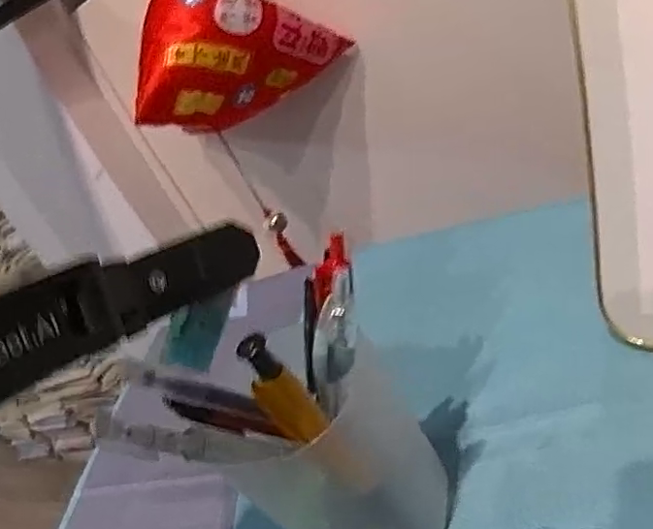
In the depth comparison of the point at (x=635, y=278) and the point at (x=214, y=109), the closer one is the point at (x=635, y=278).
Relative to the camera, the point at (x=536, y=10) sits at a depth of 491 mm.
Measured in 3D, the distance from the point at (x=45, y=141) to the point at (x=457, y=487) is 644 mm.
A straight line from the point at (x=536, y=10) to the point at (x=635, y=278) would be 344 mm long.
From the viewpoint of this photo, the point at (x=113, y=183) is 690 mm away.
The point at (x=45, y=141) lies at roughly 673 mm from the camera.
